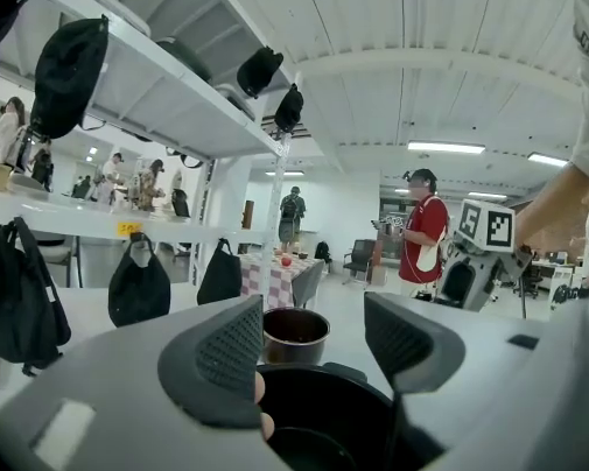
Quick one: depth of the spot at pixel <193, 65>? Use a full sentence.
By my estimate, the spot at pixel <193, 65> is 0.45 m from the camera.
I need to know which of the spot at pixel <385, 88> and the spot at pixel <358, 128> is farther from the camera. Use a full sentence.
Of the spot at pixel <385, 88> and the spot at pixel <358, 128>, the more remote from the camera is the spot at pixel <358, 128>.
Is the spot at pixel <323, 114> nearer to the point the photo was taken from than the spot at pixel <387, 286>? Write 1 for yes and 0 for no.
1
